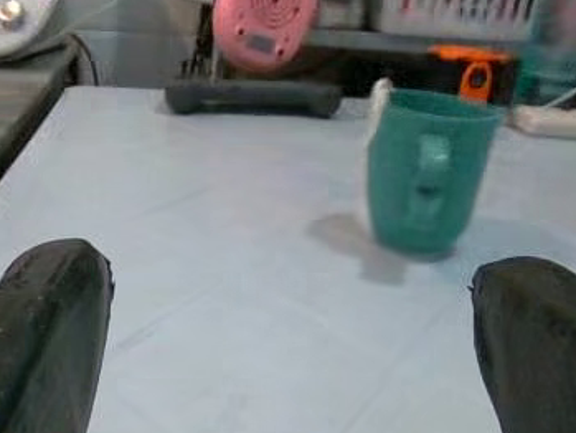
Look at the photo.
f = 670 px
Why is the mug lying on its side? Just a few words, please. It isn't; it's standing upright.
How far does the surface at (x=284, y=288) lie from the point of view of this shot? 375 mm
So is the mug at (x=424, y=169) further from the camera than 700 mm, would you say? Answer yes or no. no
Camera distance of the surface at (x=486, y=47)? 900 mm
Distance of the surface at (x=83, y=184) relative to the mug at (x=424, y=169)? 257 mm
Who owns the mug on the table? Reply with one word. Unknown
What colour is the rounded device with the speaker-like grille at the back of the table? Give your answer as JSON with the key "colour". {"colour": "pink"}
